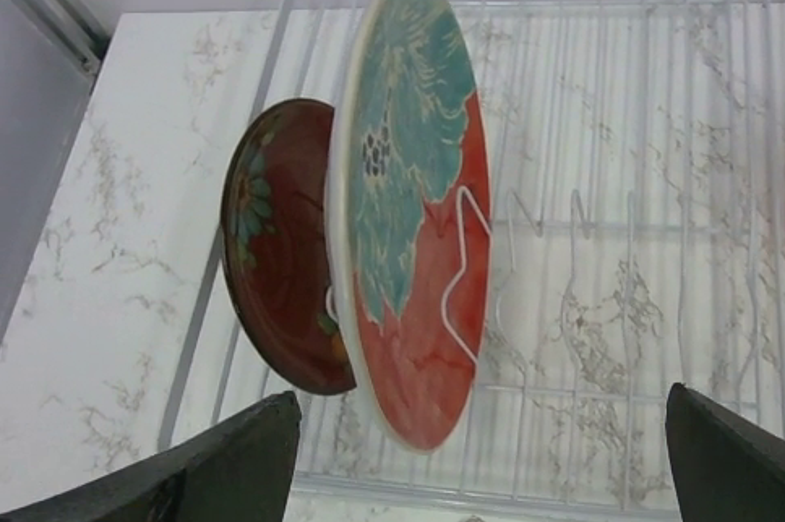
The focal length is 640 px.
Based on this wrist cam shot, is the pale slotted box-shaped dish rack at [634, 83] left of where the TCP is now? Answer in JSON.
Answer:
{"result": false}
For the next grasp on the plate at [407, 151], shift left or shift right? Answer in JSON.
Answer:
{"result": "left"}
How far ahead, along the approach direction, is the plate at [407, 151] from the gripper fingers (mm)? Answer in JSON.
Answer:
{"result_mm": 179}
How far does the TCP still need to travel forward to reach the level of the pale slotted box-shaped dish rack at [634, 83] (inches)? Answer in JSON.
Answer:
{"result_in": 13.9}
